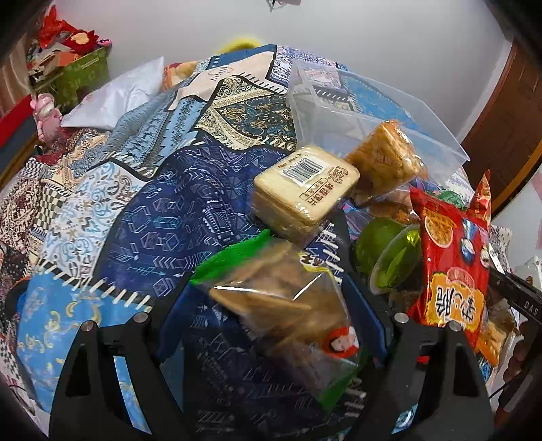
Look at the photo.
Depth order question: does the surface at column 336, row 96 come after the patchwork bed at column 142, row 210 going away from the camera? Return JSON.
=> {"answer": true}
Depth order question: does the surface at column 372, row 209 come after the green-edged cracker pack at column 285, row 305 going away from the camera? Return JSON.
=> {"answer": true}
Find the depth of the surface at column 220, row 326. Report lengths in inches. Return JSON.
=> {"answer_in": 3.7}
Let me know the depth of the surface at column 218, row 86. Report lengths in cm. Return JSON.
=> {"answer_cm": 27.5}
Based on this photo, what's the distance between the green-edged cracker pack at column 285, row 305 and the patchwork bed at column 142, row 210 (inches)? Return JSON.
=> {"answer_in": 5.7}
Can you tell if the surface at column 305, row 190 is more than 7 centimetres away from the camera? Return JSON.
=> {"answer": true}
